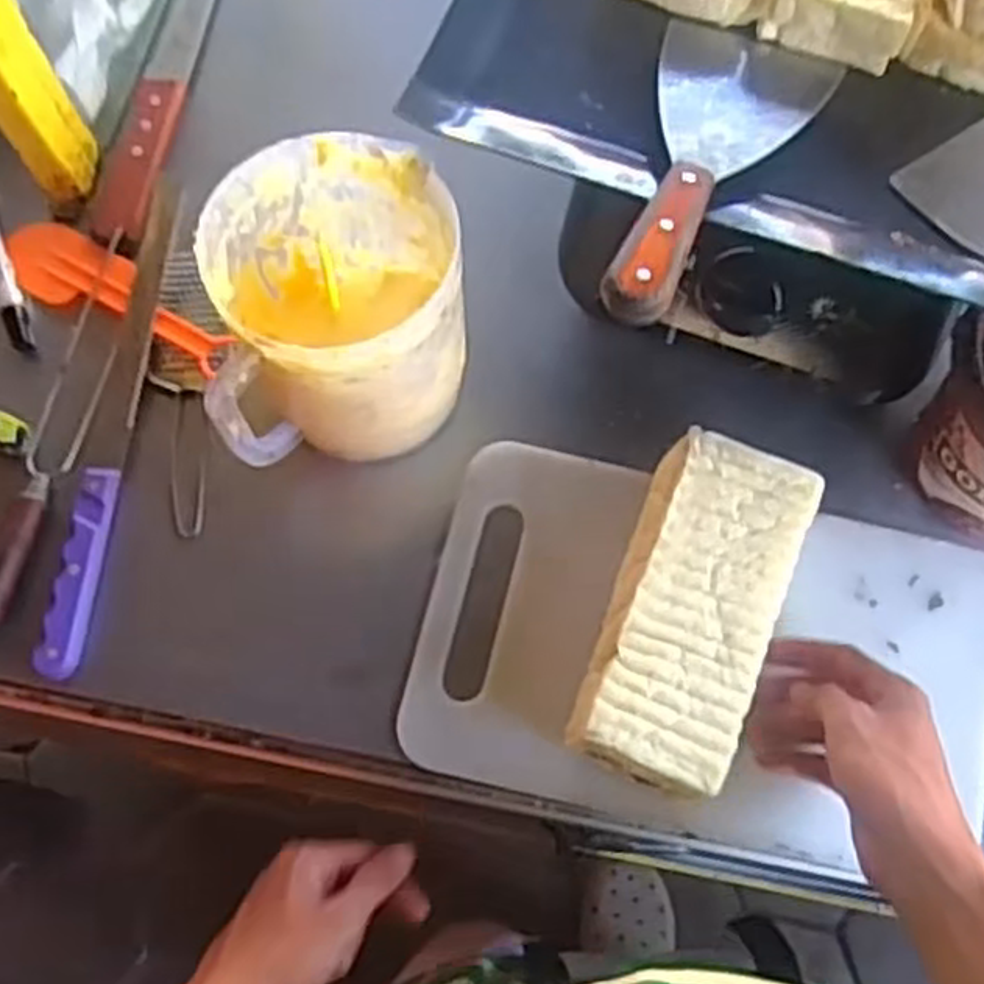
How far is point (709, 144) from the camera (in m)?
0.532
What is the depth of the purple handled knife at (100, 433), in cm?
63.7
